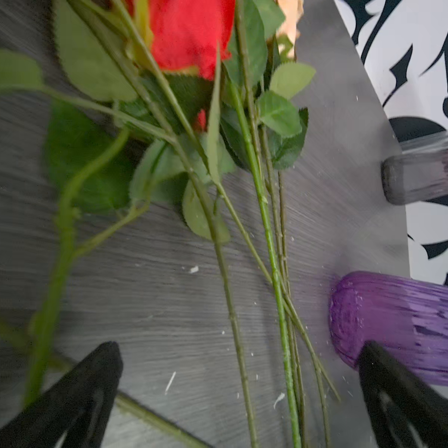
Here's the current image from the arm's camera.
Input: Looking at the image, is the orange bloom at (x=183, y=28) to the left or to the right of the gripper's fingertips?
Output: left
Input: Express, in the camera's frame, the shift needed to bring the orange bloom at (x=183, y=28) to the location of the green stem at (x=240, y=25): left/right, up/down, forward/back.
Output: 2.5 centimetres right, 2.8 centimetres up, 3.7 centimetres forward
